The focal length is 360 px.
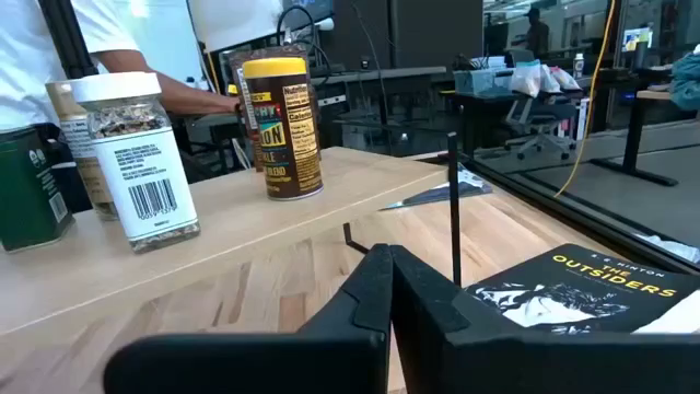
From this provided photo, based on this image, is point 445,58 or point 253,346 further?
point 445,58

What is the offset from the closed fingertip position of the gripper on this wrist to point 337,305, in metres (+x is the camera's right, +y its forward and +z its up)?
(-0.014, -0.042, -0.002)

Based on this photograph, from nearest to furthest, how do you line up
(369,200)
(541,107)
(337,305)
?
1. (337,305)
2. (369,200)
3. (541,107)

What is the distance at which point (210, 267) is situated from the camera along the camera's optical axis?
211mm

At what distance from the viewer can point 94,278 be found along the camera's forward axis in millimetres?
205

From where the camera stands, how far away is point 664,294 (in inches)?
11.96

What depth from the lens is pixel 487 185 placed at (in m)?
0.68

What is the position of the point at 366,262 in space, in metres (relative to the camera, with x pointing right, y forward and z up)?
(0.003, 0.091, -0.016)

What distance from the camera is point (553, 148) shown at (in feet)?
8.20

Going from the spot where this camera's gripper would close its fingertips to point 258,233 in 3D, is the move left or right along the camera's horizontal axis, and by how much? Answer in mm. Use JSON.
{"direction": "left", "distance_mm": 75}

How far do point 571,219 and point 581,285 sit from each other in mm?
187

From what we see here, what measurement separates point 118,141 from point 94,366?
0.26m

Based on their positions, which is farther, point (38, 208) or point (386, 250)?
point (38, 208)

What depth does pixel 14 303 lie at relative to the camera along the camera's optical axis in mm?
191

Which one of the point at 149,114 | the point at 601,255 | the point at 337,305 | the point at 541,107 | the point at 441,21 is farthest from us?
the point at 541,107

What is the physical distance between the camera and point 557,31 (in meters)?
3.19

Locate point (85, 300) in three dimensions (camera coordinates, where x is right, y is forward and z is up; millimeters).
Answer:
(-142, 184, -53)

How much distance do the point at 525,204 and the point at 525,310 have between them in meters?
0.31

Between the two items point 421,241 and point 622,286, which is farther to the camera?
point 421,241

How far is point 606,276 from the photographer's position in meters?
0.35

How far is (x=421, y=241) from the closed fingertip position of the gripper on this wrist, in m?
0.41

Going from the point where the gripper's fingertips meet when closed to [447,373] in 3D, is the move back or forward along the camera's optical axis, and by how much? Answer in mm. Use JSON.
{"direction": "back", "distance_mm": 52}

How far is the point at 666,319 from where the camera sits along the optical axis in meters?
0.28

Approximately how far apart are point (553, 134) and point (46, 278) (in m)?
2.85

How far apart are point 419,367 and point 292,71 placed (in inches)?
9.04

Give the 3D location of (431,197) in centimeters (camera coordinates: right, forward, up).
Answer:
(14.0, 66.1, 0.3)

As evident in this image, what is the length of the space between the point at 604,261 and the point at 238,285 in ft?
1.39
